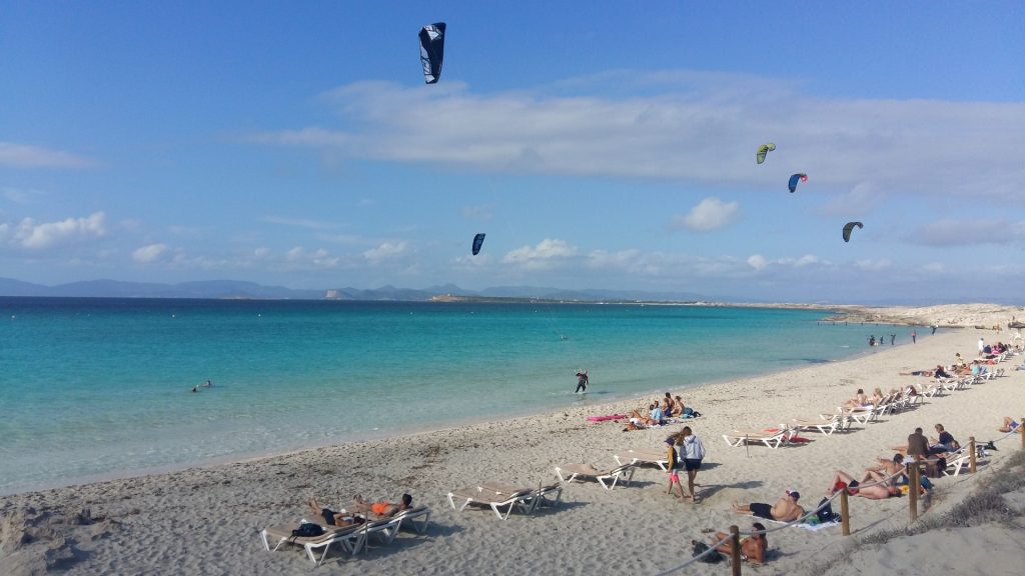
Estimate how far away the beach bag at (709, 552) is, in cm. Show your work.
Edges: (690, 542), (723, 560)
Actual size: about 40.3 cm
Size in the image = sqrt((723 - 690)^2 + (560 - 542)^2) = 38 px
Focal length: about 700 px
Distance = focal length * actual size / size in the image = 700 * 40.3 / 38 = 742.4 cm
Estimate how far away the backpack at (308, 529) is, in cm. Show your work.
Edges: (291, 531), (324, 531)
Actual size: about 37.9 cm
Size in the image = 324 - 291 = 33 px
Distance = focal length * actual size / size in the image = 700 * 37.9 / 33 = 803.9 cm
